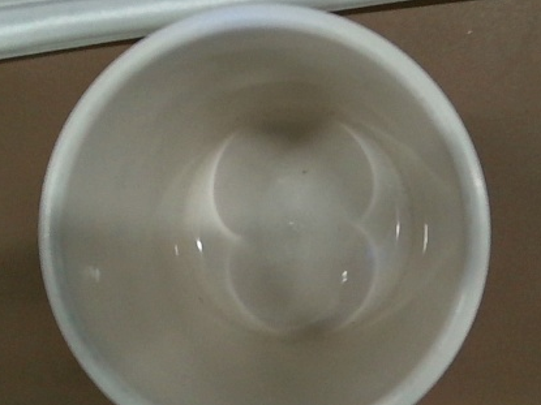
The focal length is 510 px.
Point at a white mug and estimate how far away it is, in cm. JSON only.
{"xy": [263, 215], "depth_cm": 18.2}
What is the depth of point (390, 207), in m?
0.173
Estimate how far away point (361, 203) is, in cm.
17.8
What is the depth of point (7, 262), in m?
0.251
